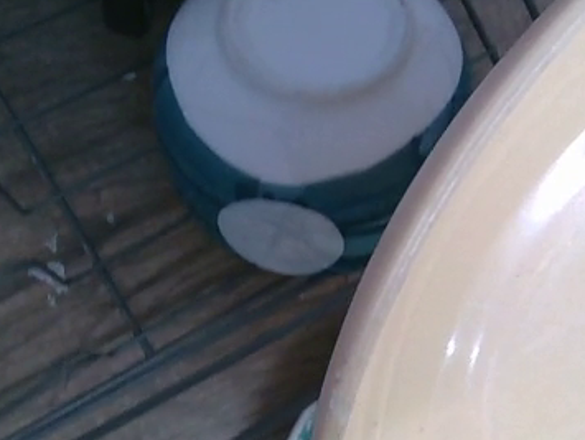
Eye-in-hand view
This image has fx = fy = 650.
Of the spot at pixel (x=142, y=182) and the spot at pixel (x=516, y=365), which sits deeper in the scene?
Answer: spot at pixel (x=142, y=182)
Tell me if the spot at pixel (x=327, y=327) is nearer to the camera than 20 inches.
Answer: Yes.
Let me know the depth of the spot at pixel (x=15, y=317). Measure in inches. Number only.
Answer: 10
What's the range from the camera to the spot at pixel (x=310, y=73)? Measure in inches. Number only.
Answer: 8
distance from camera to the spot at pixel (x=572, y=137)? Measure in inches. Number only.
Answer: 4
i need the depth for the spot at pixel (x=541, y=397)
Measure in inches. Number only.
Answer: 4
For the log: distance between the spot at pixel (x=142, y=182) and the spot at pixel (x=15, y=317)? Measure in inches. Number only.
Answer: 3
